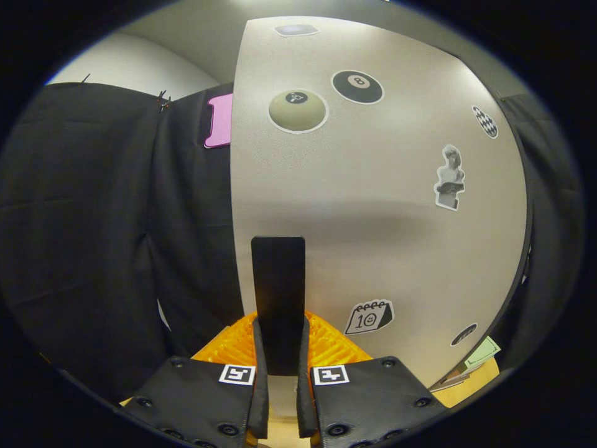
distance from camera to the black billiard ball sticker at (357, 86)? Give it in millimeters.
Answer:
130
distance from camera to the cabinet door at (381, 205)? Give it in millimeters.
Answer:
139
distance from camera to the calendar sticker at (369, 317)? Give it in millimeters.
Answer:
150
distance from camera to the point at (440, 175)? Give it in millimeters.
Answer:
135
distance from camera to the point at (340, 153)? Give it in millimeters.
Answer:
137
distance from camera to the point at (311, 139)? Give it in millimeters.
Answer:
138
